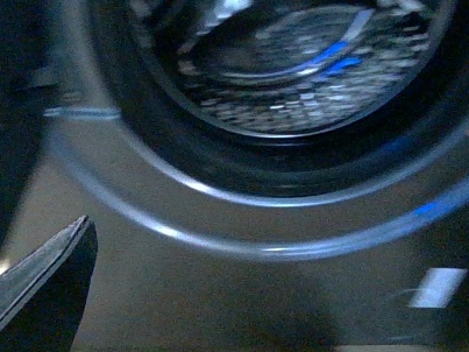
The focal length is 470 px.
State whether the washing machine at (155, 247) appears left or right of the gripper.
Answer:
left
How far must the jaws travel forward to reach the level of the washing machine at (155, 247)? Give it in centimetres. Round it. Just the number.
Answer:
32
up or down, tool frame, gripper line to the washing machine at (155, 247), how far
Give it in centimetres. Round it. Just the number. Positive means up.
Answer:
-29
